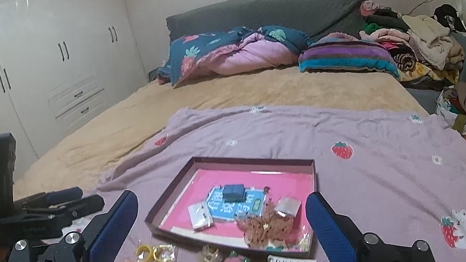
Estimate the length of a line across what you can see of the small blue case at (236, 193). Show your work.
Real size ≈ 4.7 cm
Edges: (222, 194), (245, 193)
Apparent size = √((245 - 222)² + (194 - 193)²) = 23 px
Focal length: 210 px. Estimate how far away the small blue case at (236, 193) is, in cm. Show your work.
Distance = focal length · real size / apparent size = 210 · 4.7 / 23 = 42.9 cm
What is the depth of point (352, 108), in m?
0.657
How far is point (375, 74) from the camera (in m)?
0.908
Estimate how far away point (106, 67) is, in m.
2.305
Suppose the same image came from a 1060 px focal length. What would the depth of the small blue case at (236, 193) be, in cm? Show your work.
Distance = focal length · real size / apparent size = 1060 · 4.7 / 23 = 216.6 cm
